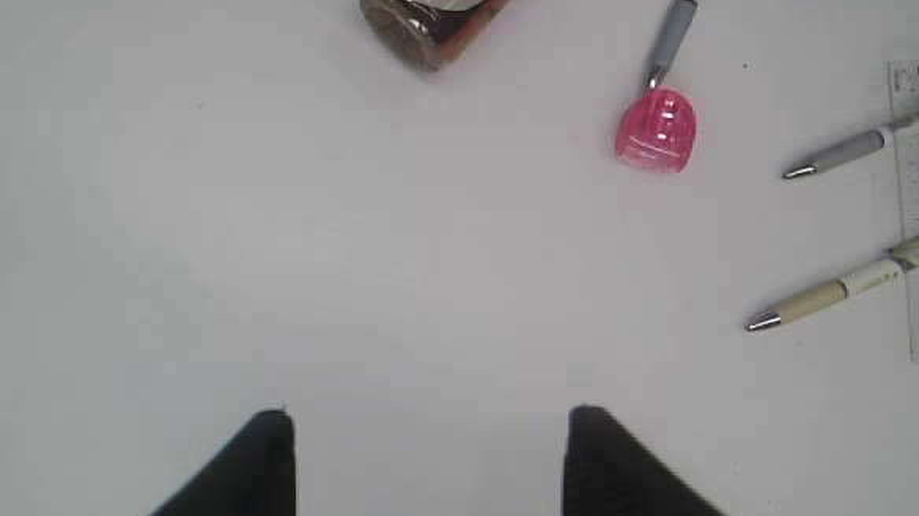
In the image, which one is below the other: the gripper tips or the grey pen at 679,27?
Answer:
The gripper tips
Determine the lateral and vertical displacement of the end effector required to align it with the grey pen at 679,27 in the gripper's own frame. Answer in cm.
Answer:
13.5 centimeters right; 4.0 centimeters up
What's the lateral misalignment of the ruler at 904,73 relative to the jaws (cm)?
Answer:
26.2 centimeters right
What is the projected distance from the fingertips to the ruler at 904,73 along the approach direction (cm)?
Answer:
Roughly 33.5 centimeters
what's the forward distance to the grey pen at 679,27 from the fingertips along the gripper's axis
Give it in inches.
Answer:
Roughly 13.0 inches
